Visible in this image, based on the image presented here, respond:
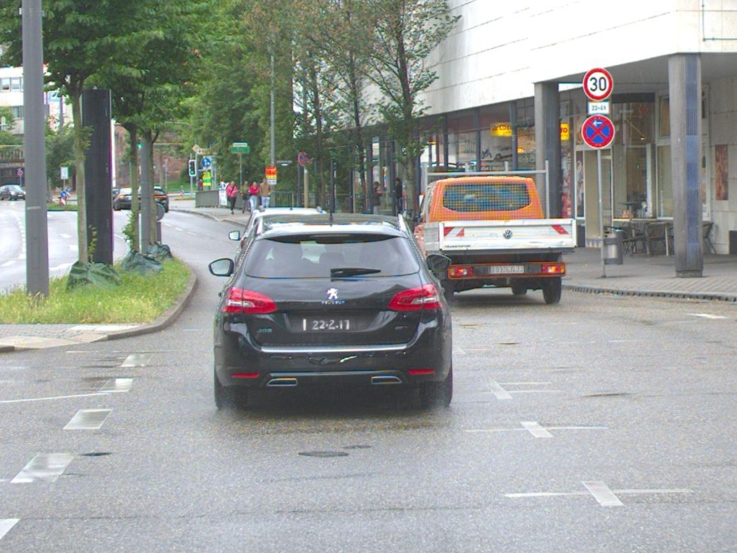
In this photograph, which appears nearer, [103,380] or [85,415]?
[85,415]

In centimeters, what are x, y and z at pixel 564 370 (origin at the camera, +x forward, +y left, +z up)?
(2088, -180, -85)

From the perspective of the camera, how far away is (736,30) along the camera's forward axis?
38.4 metres

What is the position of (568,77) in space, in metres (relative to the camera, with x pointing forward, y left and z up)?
(47.00, -4.15, 4.10)

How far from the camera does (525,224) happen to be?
3245 centimetres

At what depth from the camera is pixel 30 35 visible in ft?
105

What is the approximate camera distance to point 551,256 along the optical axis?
34.2 meters

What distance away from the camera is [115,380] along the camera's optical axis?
20.5 metres

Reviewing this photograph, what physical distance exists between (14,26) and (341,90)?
4761 centimetres

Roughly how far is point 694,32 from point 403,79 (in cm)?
2656

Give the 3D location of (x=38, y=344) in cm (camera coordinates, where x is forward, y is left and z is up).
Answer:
(2469, 356, -72)

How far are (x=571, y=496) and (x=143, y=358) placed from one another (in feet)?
37.6

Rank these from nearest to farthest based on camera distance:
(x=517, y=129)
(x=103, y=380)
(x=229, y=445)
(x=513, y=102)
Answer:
1. (x=229, y=445)
2. (x=103, y=380)
3. (x=513, y=102)
4. (x=517, y=129)

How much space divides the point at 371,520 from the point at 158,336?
15.4 meters

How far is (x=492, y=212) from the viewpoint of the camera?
34.6 m

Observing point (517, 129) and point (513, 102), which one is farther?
point (517, 129)

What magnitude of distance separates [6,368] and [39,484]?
9.19 metres

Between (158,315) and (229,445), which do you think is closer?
(229,445)

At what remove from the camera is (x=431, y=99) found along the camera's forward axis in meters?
64.6

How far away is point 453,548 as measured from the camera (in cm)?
1067

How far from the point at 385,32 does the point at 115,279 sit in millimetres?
30916

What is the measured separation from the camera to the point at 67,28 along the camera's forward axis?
3202cm

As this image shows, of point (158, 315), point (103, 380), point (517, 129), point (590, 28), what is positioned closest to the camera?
point (103, 380)
